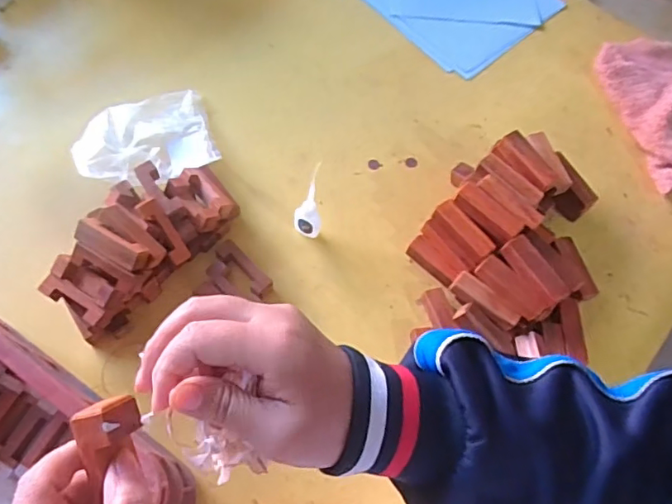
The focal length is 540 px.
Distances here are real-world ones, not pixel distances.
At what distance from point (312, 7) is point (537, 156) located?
42.0cm

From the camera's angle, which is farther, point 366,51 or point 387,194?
point 366,51

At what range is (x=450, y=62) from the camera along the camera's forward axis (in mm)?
794

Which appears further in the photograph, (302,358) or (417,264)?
(417,264)

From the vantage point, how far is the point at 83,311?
1.768 ft

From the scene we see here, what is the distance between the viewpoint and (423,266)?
0.650 metres

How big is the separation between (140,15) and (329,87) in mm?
304

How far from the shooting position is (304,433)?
0.785 feet

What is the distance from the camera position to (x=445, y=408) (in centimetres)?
27.2

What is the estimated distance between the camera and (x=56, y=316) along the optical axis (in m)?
0.615

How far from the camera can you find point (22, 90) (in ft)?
2.358

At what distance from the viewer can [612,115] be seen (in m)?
0.778

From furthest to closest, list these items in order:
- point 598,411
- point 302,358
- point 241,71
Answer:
point 241,71, point 598,411, point 302,358

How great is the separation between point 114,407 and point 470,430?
16.6 cm

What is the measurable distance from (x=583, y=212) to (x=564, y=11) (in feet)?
1.199

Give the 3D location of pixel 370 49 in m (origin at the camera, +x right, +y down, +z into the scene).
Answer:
(0.050, -0.296, 0.799)

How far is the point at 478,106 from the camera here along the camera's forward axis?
0.766m

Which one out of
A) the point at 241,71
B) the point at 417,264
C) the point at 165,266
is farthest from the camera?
the point at 241,71

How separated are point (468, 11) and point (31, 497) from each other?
84.8cm

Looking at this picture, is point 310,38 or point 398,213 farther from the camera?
point 310,38

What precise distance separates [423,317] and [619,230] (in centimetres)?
28.5

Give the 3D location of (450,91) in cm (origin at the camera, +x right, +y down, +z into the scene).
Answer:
(16.1, -22.7, 77.7)

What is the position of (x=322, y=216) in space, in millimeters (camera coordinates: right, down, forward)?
(-17, -44, 672)
